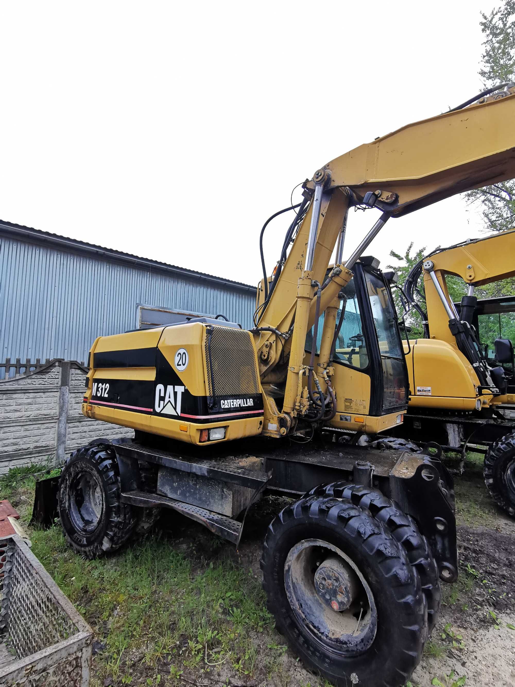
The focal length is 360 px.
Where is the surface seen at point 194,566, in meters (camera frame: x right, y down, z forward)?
(-0.58, 2.03, 3.31)

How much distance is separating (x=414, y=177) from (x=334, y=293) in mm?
1114

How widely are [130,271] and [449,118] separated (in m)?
8.04

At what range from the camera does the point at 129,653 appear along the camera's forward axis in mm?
2361

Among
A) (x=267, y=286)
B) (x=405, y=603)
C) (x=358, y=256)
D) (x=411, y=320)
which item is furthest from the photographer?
(x=411, y=320)

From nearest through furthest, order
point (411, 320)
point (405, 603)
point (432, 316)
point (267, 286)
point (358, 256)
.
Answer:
point (405, 603) < point (358, 256) < point (267, 286) < point (432, 316) < point (411, 320)

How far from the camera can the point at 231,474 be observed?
277cm

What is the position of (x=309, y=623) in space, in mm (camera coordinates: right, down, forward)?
(329, 1781, 2309)

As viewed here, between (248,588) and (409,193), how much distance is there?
3464mm

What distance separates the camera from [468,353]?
17.7ft

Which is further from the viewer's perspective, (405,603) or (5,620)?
(5,620)

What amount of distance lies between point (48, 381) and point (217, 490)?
4.23 meters

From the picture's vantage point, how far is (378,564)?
80.2 inches

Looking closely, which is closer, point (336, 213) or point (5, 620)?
point (5, 620)

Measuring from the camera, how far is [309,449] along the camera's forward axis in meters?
3.45

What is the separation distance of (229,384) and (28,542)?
2089 mm

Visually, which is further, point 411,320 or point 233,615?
point 411,320

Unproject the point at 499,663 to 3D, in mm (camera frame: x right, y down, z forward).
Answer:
(1528, 2016, 2289)

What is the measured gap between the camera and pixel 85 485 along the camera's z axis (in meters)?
3.91

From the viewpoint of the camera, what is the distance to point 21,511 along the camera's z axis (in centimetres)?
461

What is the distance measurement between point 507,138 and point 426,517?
104 inches

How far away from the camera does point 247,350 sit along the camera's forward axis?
334 centimetres

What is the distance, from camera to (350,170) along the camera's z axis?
319cm
